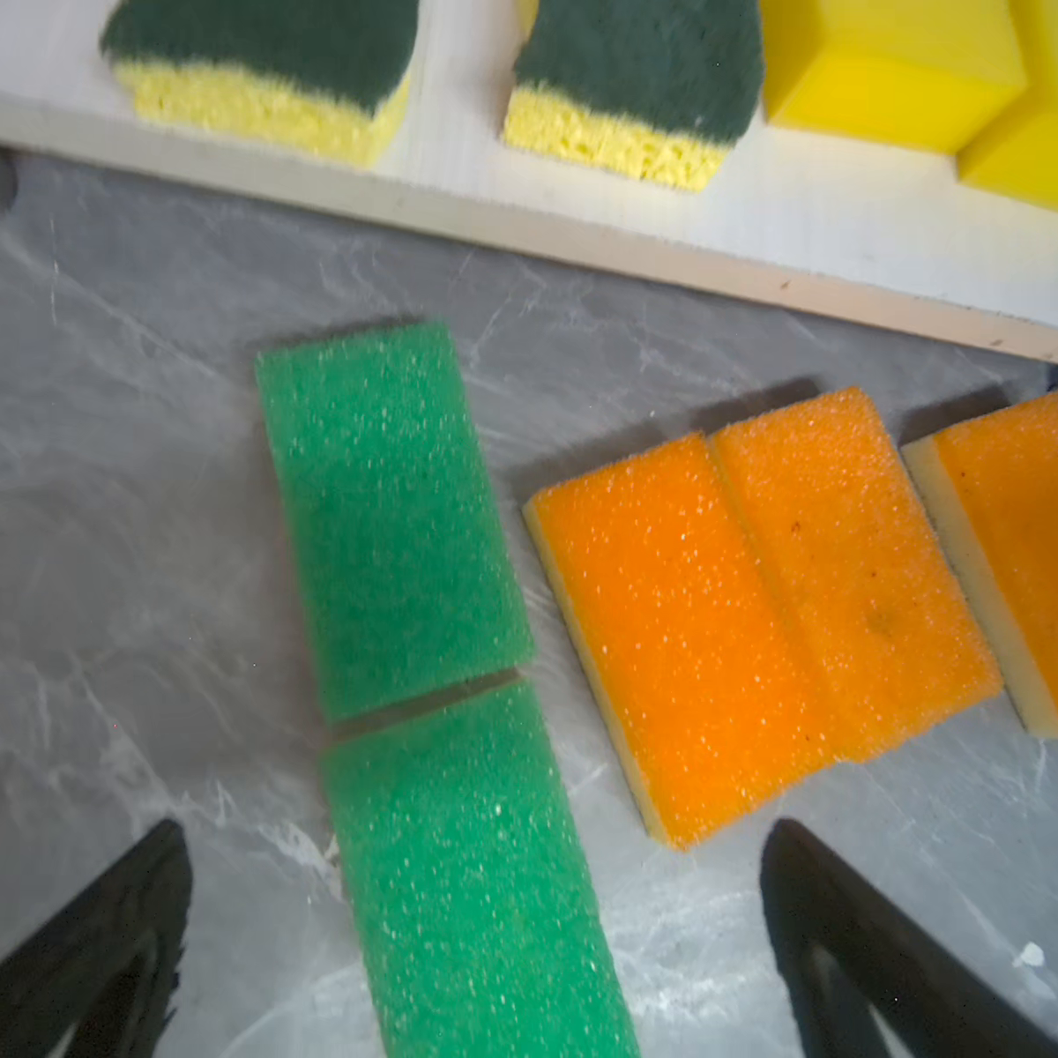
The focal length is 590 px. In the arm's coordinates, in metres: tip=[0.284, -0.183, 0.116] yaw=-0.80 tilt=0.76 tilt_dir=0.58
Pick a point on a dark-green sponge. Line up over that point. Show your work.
Dark-green sponge: at (450, 806)
Going straight down, the gripper lands at: (421, 787)
Error right in the image ~ 0.008 m
Error up in the image ~ -0.005 m
Image right, in the arm's axes = (cos(yaw), sin(yaw)) = (cos(-0.80), sin(-0.80)) = (0.697, -0.717)
Image up, in the arm's axes = (-sin(yaw), cos(yaw)) = (0.717, 0.697)
Move = error right * image right + error up * image up = 0.008 * (0.697, -0.717) + (-0.005) * (0.717, 0.697) = (0.002, -0.009) m
Goal = tip + move = (0.284, -0.183) + (0.002, -0.009) = (0.286, -0.192) m
Distance to move = sqrt(0.002**2 + (-0.009)**2) = 0.009 m
Lined up before the move (within 0.02 m)? 0.009 < 0.02, so yes
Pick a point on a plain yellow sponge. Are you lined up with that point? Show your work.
Plain yellow sponge: at (890, 71)
Going straight down, the gripper lands at: (421, 787)
Error right in the image ~ 0.127 m
Error up in the image ~ 0.189 m
Image right, in the arm's axes = (cos(yaw), sin(yaw)) = (cos(-0.80), sin(-0.80)) = (0.697, -0.717)
Image up, in the arm's axes = (-sin(yaw), cos(yaw)) = (0.717, 0.697)
Move = error right * image right + error up * image up = 0.127 * (0.697, -0.717) + 0.189 * (0.717, 0.697) = (0.224, 0.041) m
Goal = tip + move = (0.284, -0.183) + (0.224, 0.041) = (0.508, -0.142) m
Distance to move = sqrt(0.224**2 + 0.041**2) = 0.228 m
Lined up (within 0.02 m)? 0.228 >= 0.02, so no
